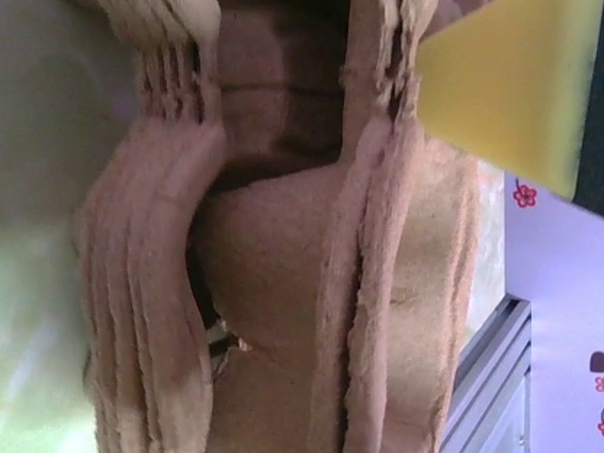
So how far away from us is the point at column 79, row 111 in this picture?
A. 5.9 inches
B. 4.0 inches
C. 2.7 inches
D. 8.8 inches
A
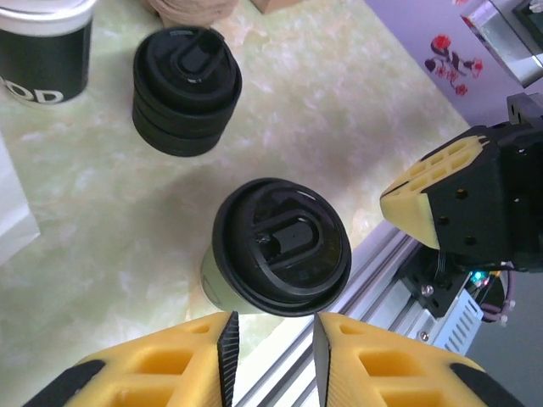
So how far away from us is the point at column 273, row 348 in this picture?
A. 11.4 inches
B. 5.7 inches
A
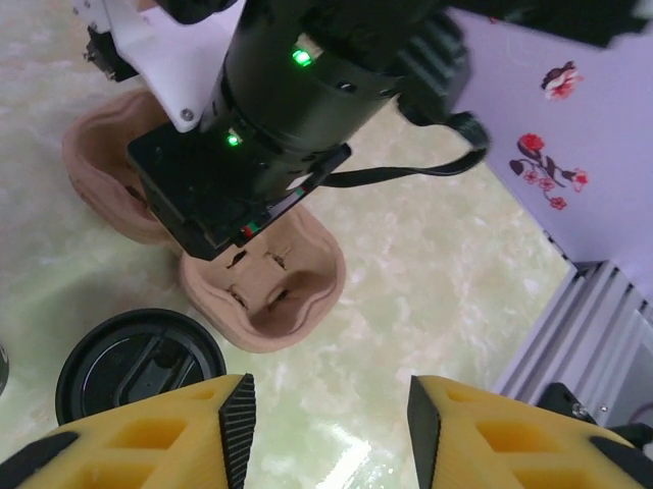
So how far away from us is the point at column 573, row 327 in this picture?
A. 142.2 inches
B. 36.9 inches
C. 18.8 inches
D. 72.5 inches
C
